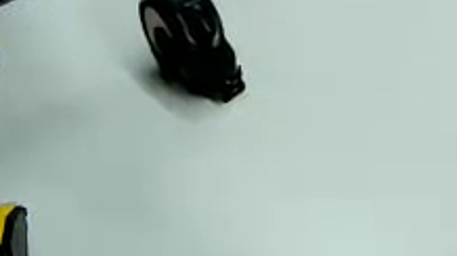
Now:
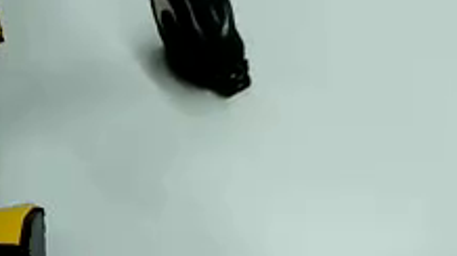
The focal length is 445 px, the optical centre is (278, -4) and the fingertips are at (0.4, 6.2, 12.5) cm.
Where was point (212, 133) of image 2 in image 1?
[209, 141]
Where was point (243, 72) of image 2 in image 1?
[237, 77]
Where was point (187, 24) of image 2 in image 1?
[181, 37]
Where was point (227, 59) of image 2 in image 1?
[220, 68]
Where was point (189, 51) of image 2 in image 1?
[183, 63]
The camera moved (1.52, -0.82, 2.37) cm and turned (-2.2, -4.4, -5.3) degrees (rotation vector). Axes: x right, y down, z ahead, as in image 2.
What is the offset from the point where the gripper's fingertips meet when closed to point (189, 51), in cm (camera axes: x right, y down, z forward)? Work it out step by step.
Match in image 1: (183, 63)
Lens distortion: small
With the camera's turn undone = (183, 63) rotated by (2.2, 4.4, 5.3) degrees = (214, 38)
Shift in x = 214 − 189 = 25 px
Pixels from centre = 214 − 278 = -64 px
Depth = (focal length × move right − pixels from centre × move ahead) ÷ shift = (445 × 1.52 − (-64) × 2.37) ÷ 25 = (676.4 − (-151.68)) ÷ 25 = 828.08 ÷ 25 = 33.1 cm
Right of the camera = (x − centre x) × depth ÷ focal length = (189 − 278) × 33.1 ÷ 445 = -6.6 cm
Down from the camera = (y − centre y) × depth ÷ focal length = (51 − (-4)) × 33.1 ÷ 445 = 4.1 cm
From the fingertips = (right, down, depth) − fingertips = (-6.6, 4.1, 33.1) − (0.4, 6.2, 12.5) = (-7.0, -2.1, 20.6) cm
Would closing now pinch that exact spot? no
